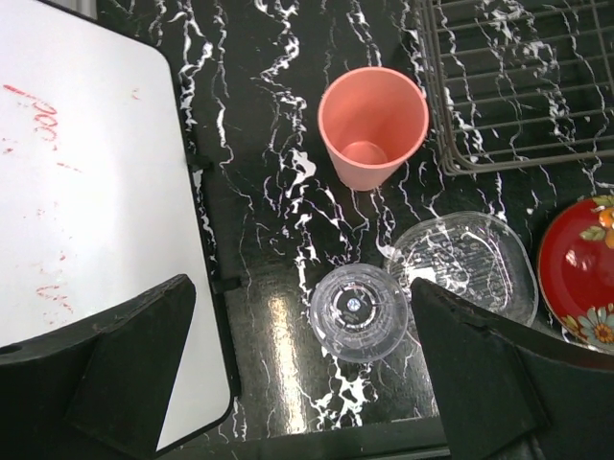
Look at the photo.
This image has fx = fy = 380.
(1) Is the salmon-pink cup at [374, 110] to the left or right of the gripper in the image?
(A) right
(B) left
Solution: (A)
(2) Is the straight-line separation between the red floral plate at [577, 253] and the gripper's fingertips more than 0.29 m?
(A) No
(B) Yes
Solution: (B)
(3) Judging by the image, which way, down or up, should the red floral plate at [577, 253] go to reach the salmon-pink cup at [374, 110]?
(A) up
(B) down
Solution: (A)
